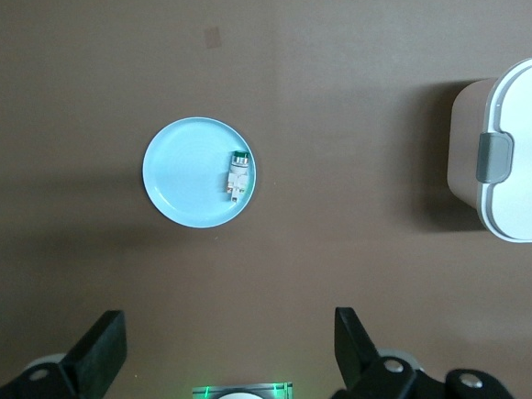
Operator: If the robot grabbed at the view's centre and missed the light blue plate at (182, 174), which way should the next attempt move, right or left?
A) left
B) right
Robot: A) left
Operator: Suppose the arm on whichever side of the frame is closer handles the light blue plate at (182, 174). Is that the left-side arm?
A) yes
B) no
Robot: A) yes
